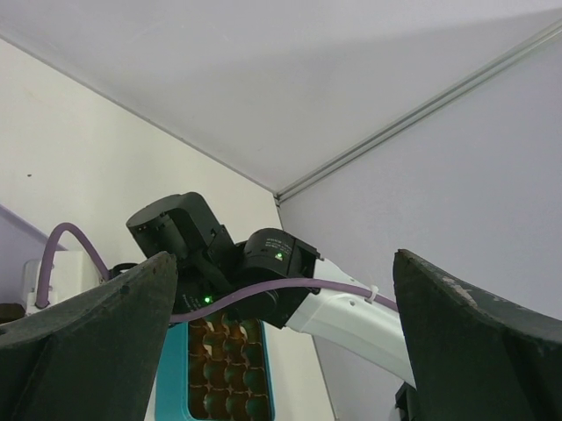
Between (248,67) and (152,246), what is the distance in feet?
1.815

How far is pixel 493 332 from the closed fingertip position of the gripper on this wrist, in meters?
0.085

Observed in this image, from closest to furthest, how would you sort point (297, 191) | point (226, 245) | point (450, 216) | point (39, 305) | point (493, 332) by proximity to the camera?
point (493, 332), point (39, 305), point (226, 245), point (450, 216), point (297, 191)

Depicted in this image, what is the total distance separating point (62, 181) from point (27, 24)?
0.273 meters

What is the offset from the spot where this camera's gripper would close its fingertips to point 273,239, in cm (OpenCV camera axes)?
(-0.8, 0.8, 21.0)

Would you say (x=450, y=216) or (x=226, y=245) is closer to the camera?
(x=226, y=245)

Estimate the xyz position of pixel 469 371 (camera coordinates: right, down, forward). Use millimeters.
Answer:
(44, 37, 86)

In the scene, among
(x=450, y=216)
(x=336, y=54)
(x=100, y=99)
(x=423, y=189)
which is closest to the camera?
(x=100, y=99)

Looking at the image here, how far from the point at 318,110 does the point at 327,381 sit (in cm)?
67.5

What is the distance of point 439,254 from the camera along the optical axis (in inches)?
34.71

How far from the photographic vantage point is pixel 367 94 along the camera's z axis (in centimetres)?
91.8

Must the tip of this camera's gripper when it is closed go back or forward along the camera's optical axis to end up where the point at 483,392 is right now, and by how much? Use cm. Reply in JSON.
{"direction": "back", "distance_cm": 6.9}

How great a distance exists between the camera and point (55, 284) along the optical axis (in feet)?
1.029

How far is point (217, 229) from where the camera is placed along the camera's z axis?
1.166 feet

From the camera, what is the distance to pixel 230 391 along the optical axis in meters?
0.553

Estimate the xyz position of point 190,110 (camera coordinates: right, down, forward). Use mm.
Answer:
(-197, -218, 834)

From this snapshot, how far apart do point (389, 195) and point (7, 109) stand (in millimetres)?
823

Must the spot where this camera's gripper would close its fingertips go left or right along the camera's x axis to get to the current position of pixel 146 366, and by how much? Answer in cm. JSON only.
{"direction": "left", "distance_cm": 4.2}

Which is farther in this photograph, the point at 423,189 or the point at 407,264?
the point at 423,189

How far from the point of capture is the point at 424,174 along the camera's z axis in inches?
37.88

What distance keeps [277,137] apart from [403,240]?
0.411 m

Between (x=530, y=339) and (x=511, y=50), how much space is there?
106.8 cm

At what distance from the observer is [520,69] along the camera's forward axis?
2.956 ft

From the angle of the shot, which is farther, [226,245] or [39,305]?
[226,245]

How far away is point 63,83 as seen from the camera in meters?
0.651

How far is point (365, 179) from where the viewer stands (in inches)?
41.51

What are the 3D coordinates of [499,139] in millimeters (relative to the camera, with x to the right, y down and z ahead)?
(515, -167, 881)
